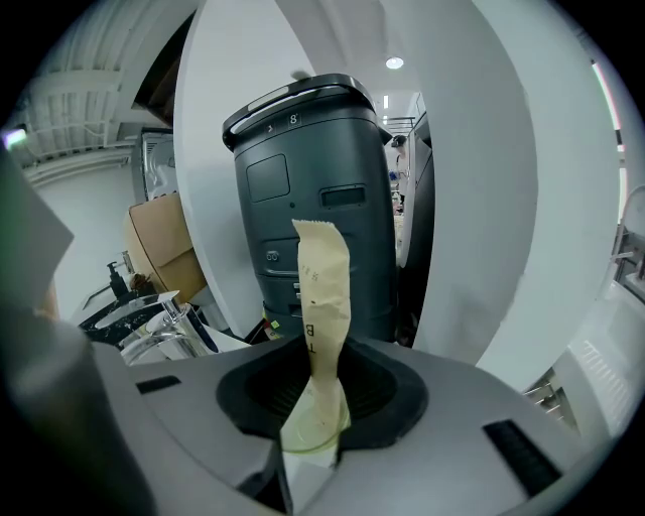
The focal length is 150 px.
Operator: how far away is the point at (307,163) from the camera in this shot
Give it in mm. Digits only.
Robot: 369
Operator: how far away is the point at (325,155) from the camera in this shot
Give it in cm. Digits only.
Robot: 35.3
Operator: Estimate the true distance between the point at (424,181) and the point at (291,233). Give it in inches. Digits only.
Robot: 22.0
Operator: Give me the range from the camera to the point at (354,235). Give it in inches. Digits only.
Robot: 16.4
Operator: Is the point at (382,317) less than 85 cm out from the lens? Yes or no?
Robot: yes
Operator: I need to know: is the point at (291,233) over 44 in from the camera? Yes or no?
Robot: no
